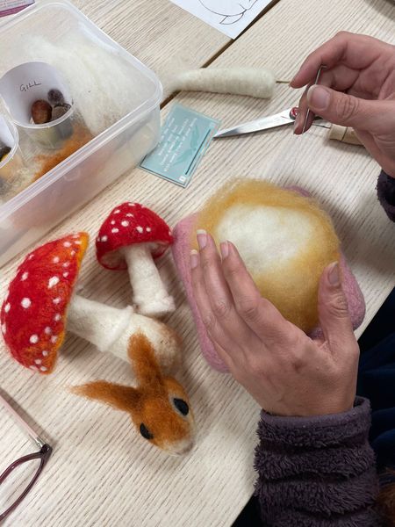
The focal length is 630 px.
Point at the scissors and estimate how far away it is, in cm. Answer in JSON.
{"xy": [286, 120], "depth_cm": 65.2}
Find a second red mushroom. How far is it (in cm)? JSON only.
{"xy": [137, 254], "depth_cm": 55.0}
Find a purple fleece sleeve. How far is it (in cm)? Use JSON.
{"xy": [317, 470], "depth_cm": 47.5}
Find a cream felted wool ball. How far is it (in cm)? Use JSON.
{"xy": [269, 250], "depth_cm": 51.5}
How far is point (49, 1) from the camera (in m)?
0.64
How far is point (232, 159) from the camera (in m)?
0.64
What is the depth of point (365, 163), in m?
0.64
